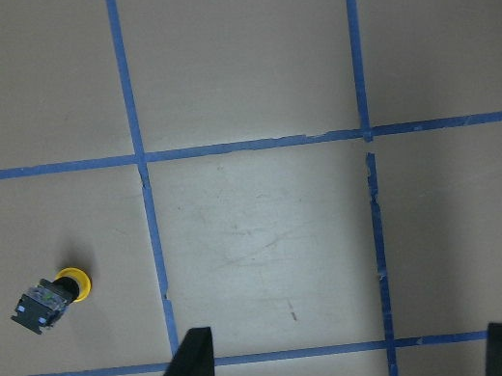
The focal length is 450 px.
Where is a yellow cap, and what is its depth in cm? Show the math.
Location: (82, 280)
Edges: (65, 268), (87, 296)
Apparent span = √((87 − 65)² + (296 − 268)²) = 36 px
Real span ≈ 3.9 cm
Depth = focal length × real span / apparent span = 450 × 3.9 / 36 = 48.8 cm
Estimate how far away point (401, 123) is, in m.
0.465
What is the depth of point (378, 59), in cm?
45.5
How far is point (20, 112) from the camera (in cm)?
46.8
